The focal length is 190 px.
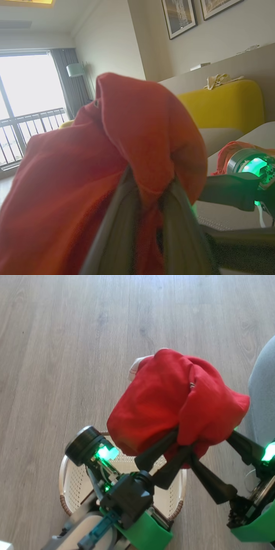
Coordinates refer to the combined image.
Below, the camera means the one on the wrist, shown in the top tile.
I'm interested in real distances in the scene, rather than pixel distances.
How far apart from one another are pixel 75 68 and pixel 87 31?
66.9cm

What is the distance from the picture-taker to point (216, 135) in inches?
43.20

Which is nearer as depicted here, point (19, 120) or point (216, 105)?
point (216, 105)

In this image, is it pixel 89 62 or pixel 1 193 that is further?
pixel 89 62

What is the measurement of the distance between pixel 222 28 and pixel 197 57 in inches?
14.07

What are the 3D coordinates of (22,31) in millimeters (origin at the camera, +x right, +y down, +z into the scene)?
(-1731, -1590, 2856)

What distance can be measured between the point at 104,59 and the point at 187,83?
1.57 meters

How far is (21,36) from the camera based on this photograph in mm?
2852

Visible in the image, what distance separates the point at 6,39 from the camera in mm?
2743

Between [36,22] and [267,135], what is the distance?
329.6 centimetres

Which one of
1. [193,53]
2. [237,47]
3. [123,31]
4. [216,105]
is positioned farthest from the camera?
[123,31]

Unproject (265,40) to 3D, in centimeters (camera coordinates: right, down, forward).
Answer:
(100.7, -76.6, 134.3)

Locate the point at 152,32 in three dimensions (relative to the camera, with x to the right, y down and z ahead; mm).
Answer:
(176, -1280, 2225)

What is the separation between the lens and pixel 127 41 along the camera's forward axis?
2.24 meters

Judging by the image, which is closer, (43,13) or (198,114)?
(198,114)

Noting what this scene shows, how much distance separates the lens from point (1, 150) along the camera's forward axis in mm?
2900

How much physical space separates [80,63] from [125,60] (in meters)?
1.39

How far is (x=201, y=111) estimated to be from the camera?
139.8 cm

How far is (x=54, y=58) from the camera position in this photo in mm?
3156

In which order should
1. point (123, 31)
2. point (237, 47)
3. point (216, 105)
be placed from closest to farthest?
point (216, 105), point (237, 47), point (123, 31)

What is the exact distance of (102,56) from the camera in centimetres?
278.0

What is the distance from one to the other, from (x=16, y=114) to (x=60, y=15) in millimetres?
1614

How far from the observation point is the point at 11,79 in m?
2.96
